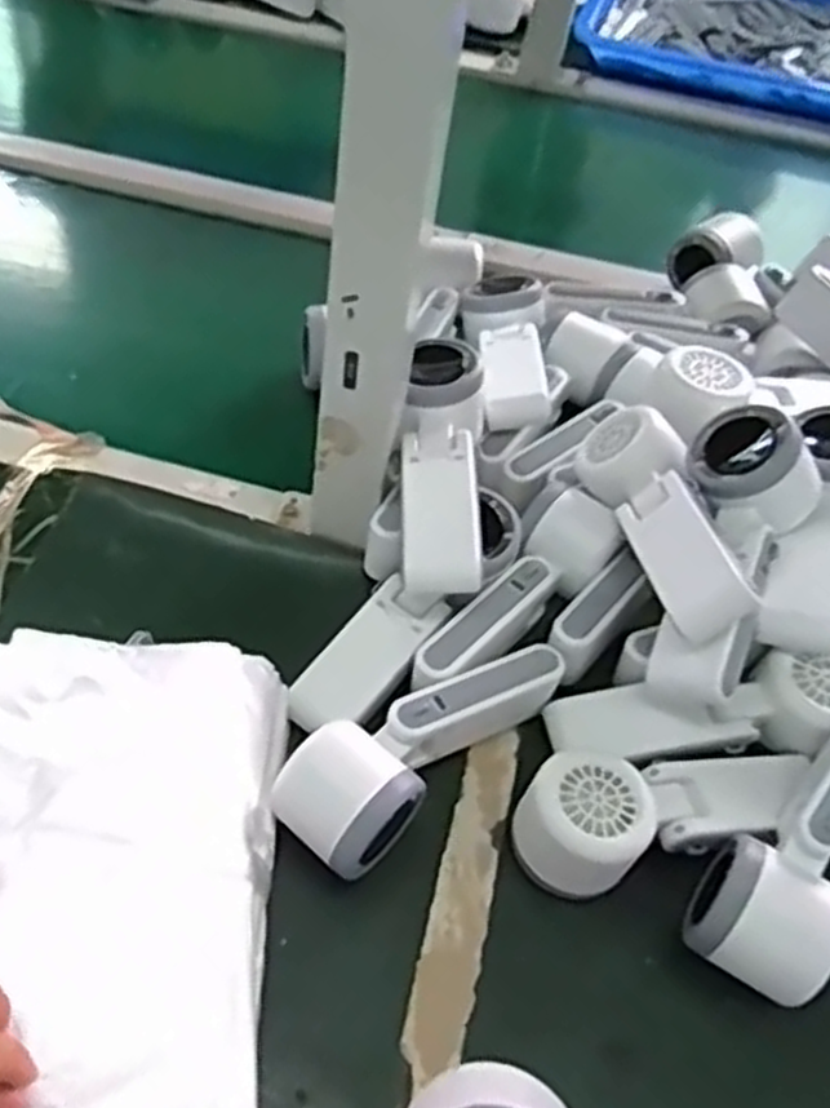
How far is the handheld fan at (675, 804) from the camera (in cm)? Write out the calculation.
Edges: (511, 819), (777, 822)
Physical size ≈ 13.1 cm
Size in pixels = √((777 − 511)² + (822 − 819)²) = 266 px
Focal length ≈ 1000 px
Distance = focal length × physical size ÷ size in pixels = 1000 × 13.1 ÷ 266 = 49.2 cm
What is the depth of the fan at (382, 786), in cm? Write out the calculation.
Edges: (321, 860), (550, 645)
Physical size ≈ 15.8 cm
Size in pixels = √((550 − 321)² + (860 − 645)²) = 314 px
Distance = focal length × physical size ÷ size in pixels = 1000 × 15.8 ÷ 314 = 50.3 cm
